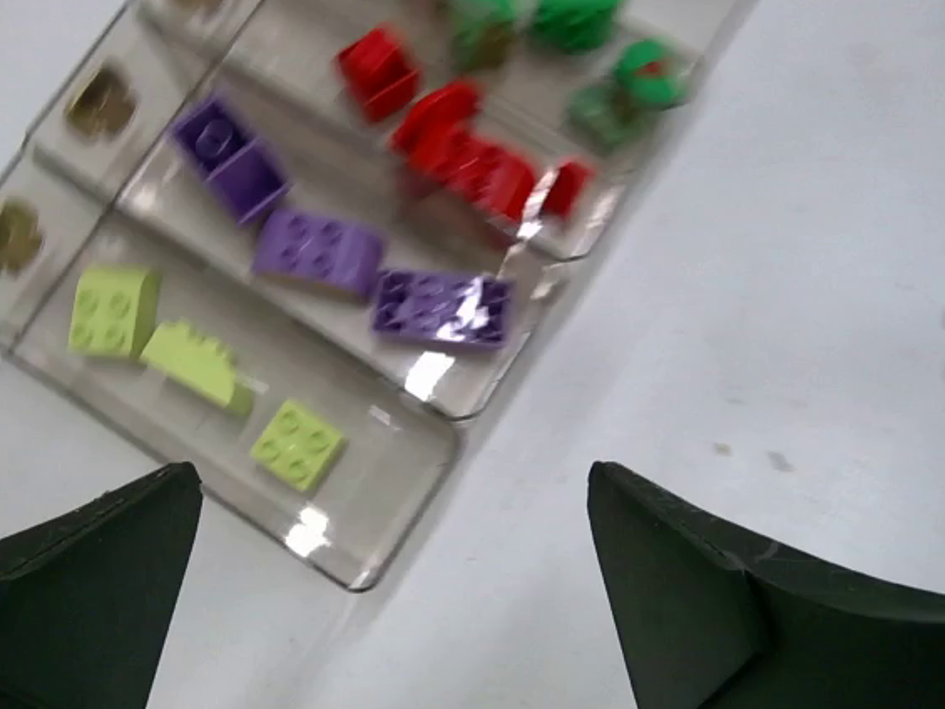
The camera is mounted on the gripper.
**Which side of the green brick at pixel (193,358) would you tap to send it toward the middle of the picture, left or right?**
Left.

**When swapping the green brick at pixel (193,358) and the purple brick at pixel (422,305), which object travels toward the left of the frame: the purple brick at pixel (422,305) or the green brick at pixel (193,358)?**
The purple brick.

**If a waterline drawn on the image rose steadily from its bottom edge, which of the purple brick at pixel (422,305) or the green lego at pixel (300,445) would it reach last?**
The purple brick.

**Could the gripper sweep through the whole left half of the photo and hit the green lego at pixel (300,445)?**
Yes.

